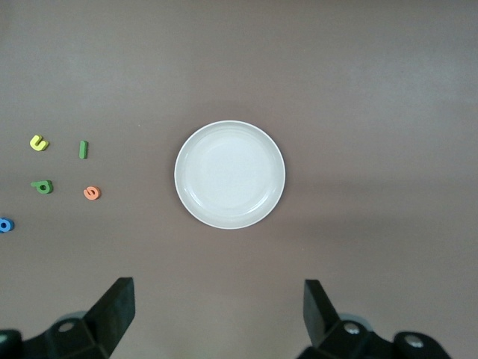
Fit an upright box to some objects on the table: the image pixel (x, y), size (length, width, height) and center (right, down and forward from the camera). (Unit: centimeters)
white plate: [228, 174]; [19.3, 19.2, 1.8]; [-1.7, -0.7, 53.3] cm

